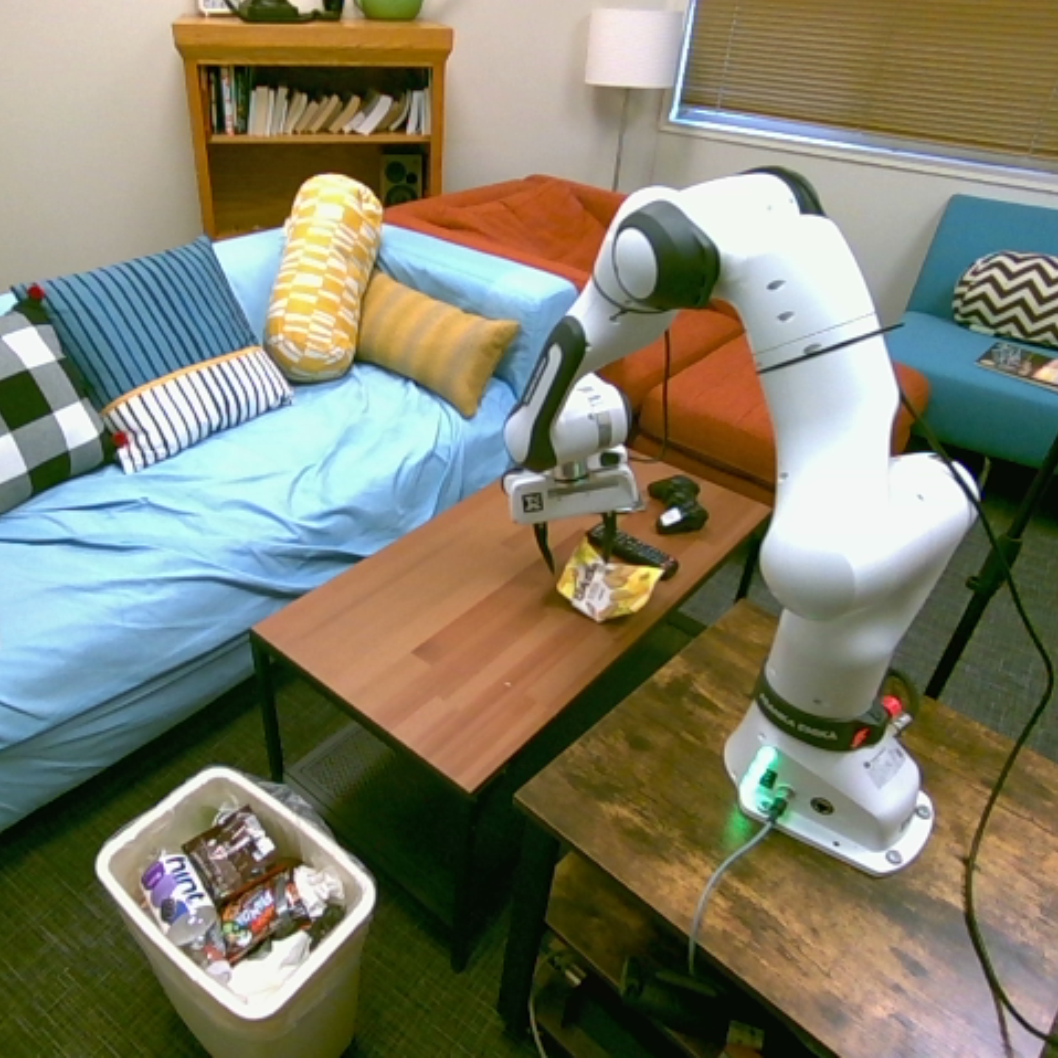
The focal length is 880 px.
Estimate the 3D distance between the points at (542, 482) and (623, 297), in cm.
40.7
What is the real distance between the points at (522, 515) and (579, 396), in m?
0.24
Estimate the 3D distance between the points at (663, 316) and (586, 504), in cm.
41.3
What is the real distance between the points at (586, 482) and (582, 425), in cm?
18.5
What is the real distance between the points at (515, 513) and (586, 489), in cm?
11.5
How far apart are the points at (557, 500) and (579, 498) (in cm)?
3.4
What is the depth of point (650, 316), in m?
1.00
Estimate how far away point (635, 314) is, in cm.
100.0
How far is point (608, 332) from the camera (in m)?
1.03
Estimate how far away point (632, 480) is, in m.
1.34
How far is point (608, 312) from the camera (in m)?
1.01
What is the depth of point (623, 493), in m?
1.35
